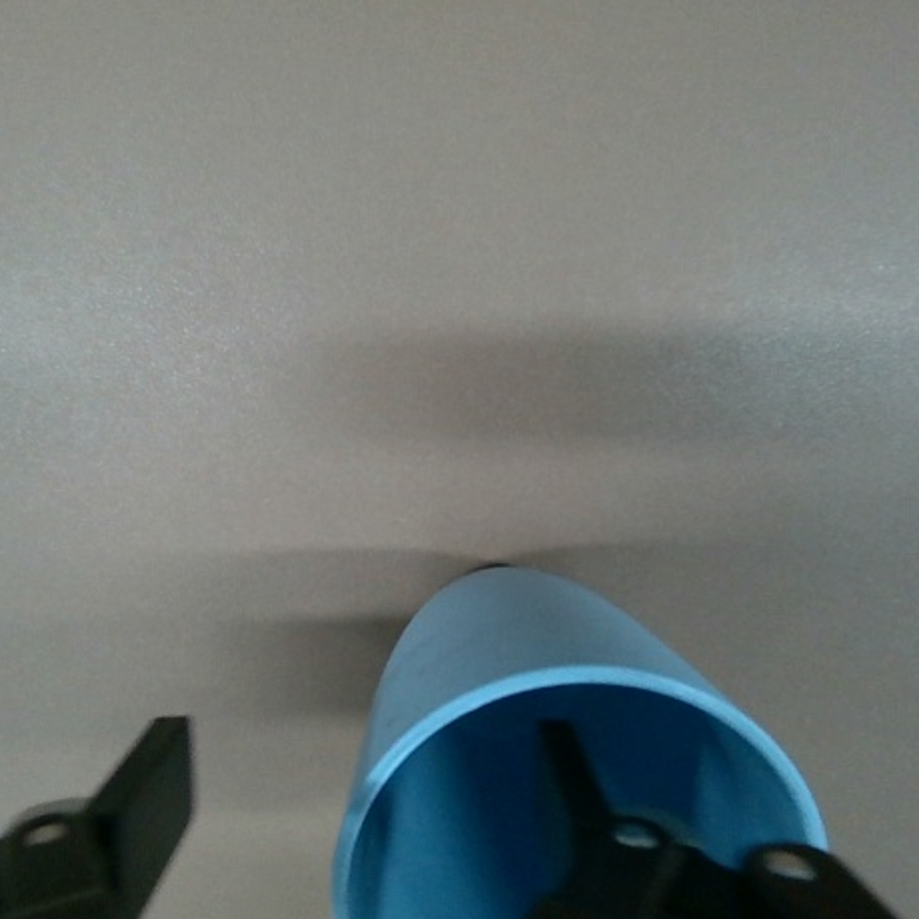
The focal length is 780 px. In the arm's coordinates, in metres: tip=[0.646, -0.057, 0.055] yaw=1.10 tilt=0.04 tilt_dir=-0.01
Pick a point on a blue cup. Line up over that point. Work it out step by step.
Blue cup: at (522, 678)
Spot straight below the gripper: (361, 780)
Offset right in the picture ≈ 0.027 m
Offset up in the picture ≈ 0.040 m
Picture right, in the arm's axes = (cos(yaw), sin(yaw)) = (cos(1.10), sin(1.10)) = (0.454, 0.891)
Picture up, in the arm's axes = (-sin(yaw), cos(yaw)) = (-0.891, 0.454)
Move = offset right · picture right + offset up · picture up = 0.027 · (0.454, 0.891) + 0.040 · (-0.891, 0.454) = (-0.023, 0.042) m
New position = tip + move = (0.646, -0.057) + (-0.023, 0.042) = (0.623, -0.015) m
Distance to move = √((-0.023)² + 0.042²) = 0.048 m
Already lined up (within 0.02 m)? 0.048 ≥ 0.02, so no
